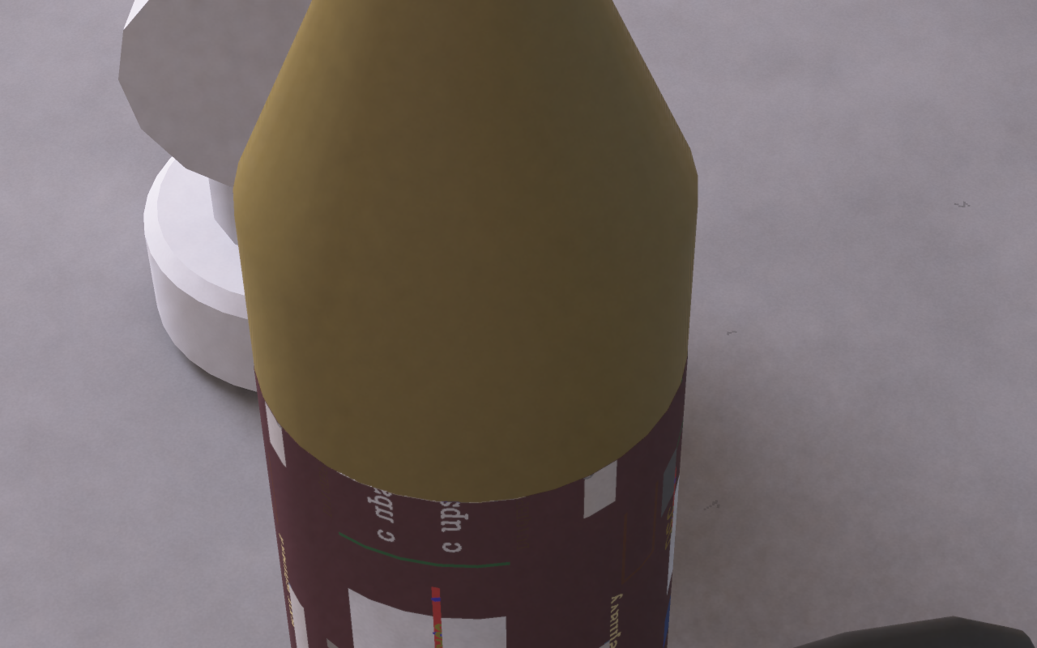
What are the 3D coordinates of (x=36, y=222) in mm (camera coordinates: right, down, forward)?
(-138, -29, 627)

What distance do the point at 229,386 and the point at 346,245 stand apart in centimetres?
25.7

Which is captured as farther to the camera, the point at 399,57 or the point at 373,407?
the point at 373,407

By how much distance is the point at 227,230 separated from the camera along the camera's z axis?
57.0cm

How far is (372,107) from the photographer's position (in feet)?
1.055

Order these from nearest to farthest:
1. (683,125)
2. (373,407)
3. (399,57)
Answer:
(399,57) < (373,407) < (683,125)

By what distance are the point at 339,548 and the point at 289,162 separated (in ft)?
0.250

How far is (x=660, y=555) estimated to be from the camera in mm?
402

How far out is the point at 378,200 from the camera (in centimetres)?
32.6

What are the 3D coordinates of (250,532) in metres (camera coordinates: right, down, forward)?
(-0.067, 0.052, 0.547)

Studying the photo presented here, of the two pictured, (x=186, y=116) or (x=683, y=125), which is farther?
(x=683, y=125)

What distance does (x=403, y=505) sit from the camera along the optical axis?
36.1 centimetres

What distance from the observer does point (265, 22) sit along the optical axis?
496mm

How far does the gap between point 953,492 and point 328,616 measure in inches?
8.41

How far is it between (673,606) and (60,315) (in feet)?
0.626

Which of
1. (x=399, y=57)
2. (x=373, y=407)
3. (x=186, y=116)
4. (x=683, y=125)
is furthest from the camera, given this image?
(x=683, y=125)

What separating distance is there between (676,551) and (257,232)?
224mm

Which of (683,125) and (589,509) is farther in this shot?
(683,125)

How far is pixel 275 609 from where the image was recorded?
53.0cm

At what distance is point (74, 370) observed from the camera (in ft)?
1.923

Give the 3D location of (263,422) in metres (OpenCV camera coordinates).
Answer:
(-0.044, 0.017, 0.384)

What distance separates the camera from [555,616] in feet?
1.261

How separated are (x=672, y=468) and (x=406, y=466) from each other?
5.8cm
